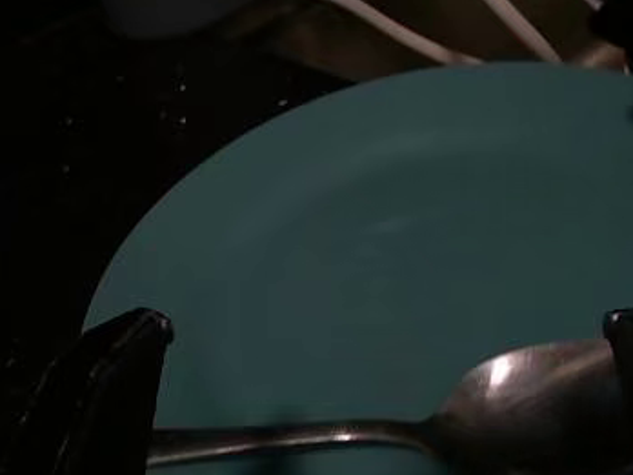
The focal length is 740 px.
farther of the spot at pixel (255, 161) and the spoon at (475, 426) ... spot at pixel (255, 161)
camera depth of the spot at pixel (244, 175) (inches) ... 10.5
less depth (the spot at pixel (366, 399) vs the spot at pixel (513, 472)) ... spot at pixel (513, 472)
